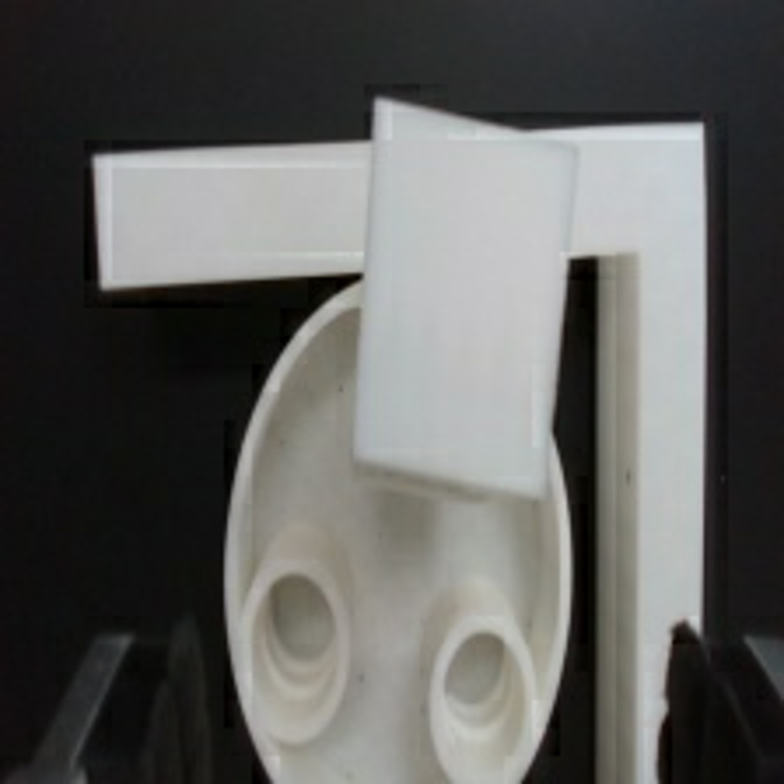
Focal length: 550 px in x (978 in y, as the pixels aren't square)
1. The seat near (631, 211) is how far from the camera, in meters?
Somewhere near 0.157 meters.
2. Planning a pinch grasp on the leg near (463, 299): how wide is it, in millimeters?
Looks like 34 millimeters.
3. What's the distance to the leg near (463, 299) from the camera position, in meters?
Its depth is about 0.096 meters.
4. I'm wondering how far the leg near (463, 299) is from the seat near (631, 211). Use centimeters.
Approximately 8.4 centimeters.
